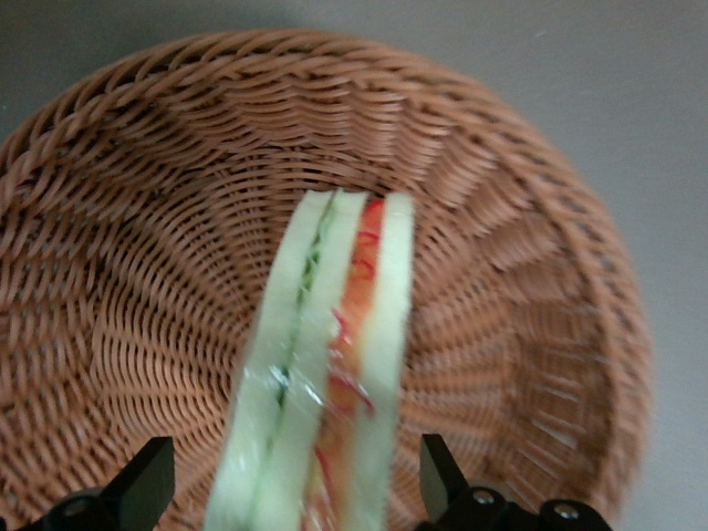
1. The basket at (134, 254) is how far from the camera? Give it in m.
roughly 0.201 m
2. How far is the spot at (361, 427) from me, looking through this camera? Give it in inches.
roughly 5.0 in
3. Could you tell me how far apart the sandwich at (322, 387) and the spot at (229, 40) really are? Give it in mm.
roughly 120 mm
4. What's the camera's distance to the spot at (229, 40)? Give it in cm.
roughly 14.6 cm
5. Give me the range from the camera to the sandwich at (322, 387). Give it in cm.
roughly 13.0 cm
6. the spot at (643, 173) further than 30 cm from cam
nope
